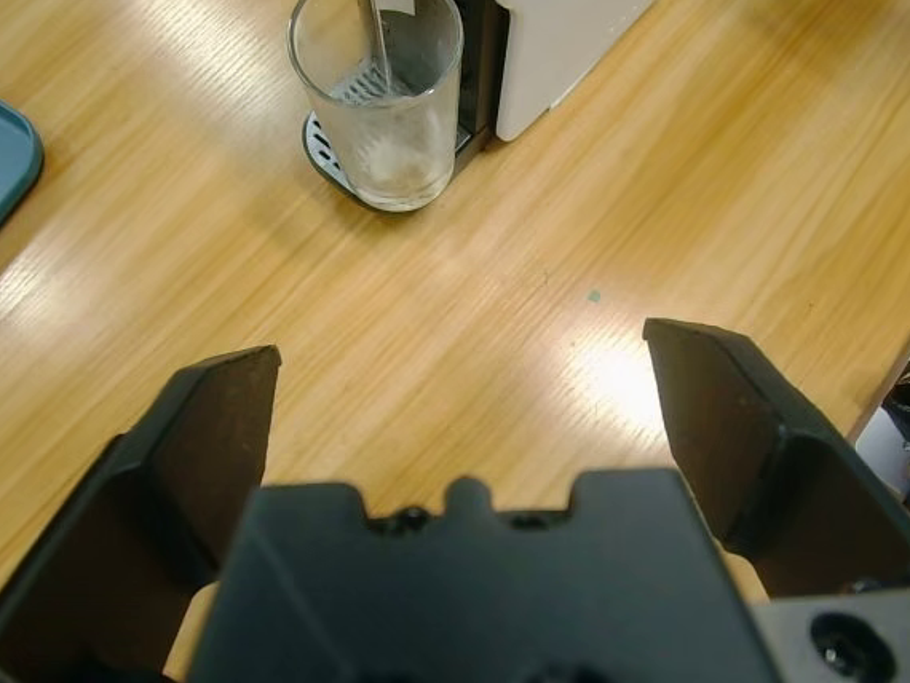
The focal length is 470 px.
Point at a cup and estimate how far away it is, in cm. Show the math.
Position in the image: (391, 131)
Opposite edges: (307, 89), (458, 89)
Size in pixels = 458 - 307 = 151 px
Actual size: about 6.3 cm
Depth = focal length * actual size / size in pixels = 470 * 6.3 / 151 = 19.6 cm
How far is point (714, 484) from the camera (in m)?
0.092
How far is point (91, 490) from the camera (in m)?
0.068
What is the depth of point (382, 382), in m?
0.278
